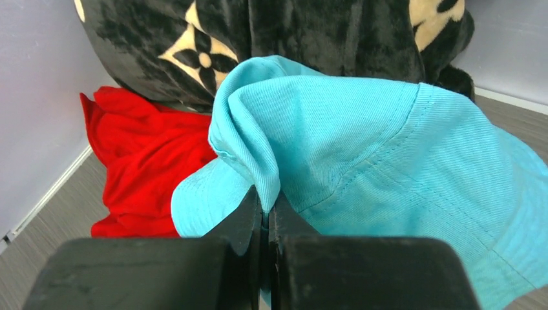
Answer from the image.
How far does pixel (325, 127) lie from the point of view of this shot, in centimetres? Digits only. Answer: 13.5
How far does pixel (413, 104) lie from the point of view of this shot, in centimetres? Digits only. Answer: 13.0
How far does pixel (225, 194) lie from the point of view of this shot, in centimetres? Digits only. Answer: 15.9
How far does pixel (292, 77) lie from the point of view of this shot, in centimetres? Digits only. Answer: 13.5
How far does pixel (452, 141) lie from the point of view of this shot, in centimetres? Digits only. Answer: 13.6
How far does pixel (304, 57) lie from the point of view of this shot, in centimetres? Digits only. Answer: 31.5
